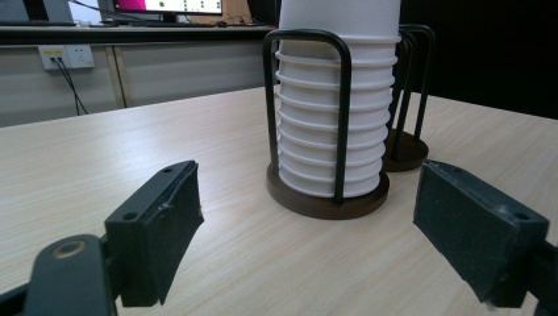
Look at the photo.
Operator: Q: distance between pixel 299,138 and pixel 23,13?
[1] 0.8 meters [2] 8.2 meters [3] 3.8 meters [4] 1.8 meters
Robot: 4
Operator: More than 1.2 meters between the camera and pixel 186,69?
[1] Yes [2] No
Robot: 1
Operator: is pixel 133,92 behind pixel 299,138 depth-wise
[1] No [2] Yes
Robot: 2
